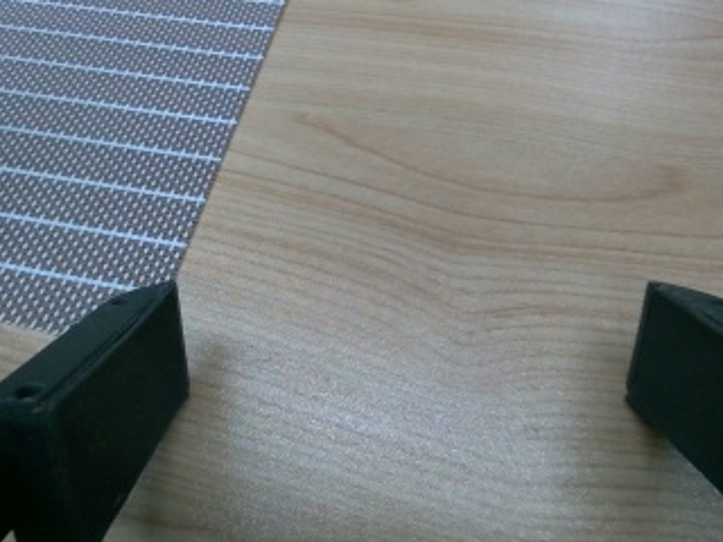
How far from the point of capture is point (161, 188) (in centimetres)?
12.1

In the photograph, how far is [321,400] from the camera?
3.83 inches

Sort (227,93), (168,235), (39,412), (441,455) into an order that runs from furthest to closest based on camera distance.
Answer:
(227,93)
(168,235)
(441,455)
(39,412)

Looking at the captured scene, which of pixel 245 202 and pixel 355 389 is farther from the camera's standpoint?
pixel 245 202

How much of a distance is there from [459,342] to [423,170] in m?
0.045

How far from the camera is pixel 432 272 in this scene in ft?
0.362

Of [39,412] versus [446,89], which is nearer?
[39,412]

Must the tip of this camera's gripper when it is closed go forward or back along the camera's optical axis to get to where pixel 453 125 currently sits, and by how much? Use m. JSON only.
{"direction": "forward", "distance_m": 0.018}

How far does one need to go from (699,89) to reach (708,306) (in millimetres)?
92

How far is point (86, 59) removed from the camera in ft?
0.468

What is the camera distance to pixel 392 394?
3.85 inches

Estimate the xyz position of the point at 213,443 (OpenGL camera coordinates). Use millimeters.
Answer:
(-28, -33, -94)

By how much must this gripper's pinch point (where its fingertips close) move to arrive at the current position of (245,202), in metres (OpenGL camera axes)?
(-0.038, 0.025, -0.007)

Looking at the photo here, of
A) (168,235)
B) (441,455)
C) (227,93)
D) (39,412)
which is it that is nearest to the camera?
(39,412)

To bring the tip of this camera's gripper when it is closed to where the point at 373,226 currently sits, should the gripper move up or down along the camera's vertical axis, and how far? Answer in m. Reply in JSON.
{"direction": "up", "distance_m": 0.019}

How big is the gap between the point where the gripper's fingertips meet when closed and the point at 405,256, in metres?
0.012

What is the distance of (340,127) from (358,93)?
0.013 m

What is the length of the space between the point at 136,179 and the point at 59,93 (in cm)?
4.1

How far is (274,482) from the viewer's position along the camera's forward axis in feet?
0.297

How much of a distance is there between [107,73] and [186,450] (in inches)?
4.32

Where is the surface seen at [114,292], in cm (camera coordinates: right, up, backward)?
(-5.5, -0.5, -10.8)

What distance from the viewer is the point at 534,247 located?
11.3 cm

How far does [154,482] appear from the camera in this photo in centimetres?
9.1

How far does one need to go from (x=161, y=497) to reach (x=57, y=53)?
5.15 inches

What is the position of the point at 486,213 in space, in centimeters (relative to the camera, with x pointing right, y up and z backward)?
(3.0, 1.4, -11.8)

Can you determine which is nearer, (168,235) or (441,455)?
(441,455)

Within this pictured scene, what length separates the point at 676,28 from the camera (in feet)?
0.486
